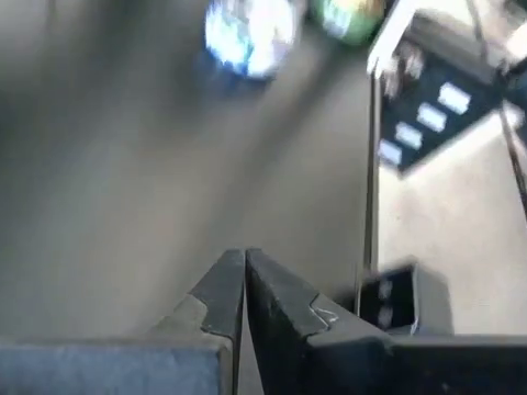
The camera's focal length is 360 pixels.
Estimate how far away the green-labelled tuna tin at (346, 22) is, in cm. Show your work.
True span ≈ 7.2 cm
Endpoints: (320, 22), (379, 22)
Span in the image = 379 - 320 = 59 px
Depth = focal length · true span / span in the image = 360 · 7.2 / 59 = 43.9 cm
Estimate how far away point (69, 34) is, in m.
0.264
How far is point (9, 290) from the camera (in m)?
0.169
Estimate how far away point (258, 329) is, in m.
0.086
